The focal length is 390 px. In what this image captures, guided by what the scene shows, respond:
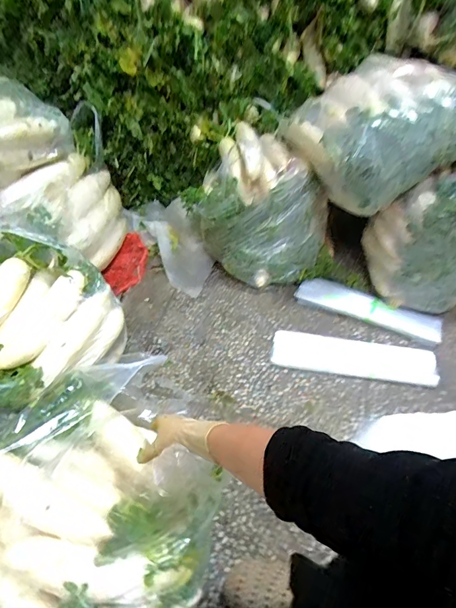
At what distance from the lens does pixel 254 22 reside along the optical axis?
44.61 inches

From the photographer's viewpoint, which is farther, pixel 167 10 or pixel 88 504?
pixel 167 10

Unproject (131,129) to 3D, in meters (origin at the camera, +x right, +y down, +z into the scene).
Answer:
(-0.295, -0.535, 1.197)

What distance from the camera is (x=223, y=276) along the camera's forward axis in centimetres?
119.3

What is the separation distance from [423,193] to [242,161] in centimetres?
45.6

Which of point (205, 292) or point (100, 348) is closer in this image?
point (100, 348)

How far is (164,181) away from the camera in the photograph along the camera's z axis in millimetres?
1347

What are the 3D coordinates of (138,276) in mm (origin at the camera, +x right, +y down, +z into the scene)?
(-284, -87, 1228)

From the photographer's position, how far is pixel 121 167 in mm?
1268

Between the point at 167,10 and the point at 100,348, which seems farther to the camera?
the point at 167,10

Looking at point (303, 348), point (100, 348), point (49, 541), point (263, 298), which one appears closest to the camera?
point (49, 541)

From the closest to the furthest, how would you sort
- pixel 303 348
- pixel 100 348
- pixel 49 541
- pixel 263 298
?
pixel 49 541, pixel 100 348, pixel 303 348, pixel 263 298

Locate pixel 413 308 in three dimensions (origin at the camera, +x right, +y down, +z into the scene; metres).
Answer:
(0.508, 0.013, 1.060)

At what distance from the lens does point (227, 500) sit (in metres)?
0.807

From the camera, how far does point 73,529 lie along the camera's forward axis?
1.805 ft

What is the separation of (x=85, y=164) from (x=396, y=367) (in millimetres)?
1026

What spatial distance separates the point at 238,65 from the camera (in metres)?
1.164

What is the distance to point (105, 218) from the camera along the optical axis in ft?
3.650

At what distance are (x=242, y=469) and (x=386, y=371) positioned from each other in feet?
1.944

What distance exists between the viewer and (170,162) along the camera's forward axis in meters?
1.322

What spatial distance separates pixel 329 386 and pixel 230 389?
248 mm

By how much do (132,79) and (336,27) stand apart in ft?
1.955

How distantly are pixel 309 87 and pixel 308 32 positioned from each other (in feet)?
0.567
